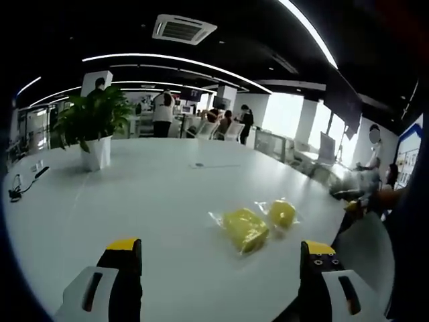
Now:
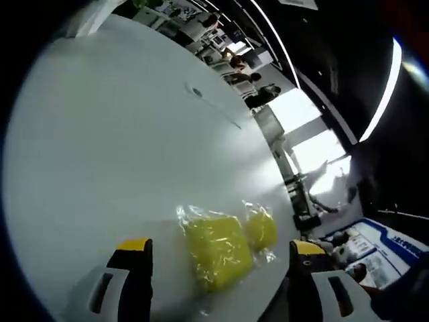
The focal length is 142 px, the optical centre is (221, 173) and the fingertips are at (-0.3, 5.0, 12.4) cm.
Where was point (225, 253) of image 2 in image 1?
[249, 229]
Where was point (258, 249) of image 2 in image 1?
[284, 224]
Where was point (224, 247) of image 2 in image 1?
[247, 226]
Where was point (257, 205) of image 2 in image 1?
[271, 201]
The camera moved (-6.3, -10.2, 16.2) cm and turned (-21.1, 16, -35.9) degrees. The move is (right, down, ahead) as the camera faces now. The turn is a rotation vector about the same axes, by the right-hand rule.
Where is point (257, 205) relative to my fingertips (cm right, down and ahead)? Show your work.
Match in image 1: (271, 201)
Lens distortion: too large to triangulate
Depth by eye ≈ 35.7 cm
Right of the camera ≈ 9.3 cm
Down from the camera ≈ 8.4 cm
Offset = (right, down, depth) - fingertips = (9.3, 8.4, 35.7) - (-0.3, 5.0, 12.4) = (9.6, 3.4, 23.3) cm
Between the fingers? no
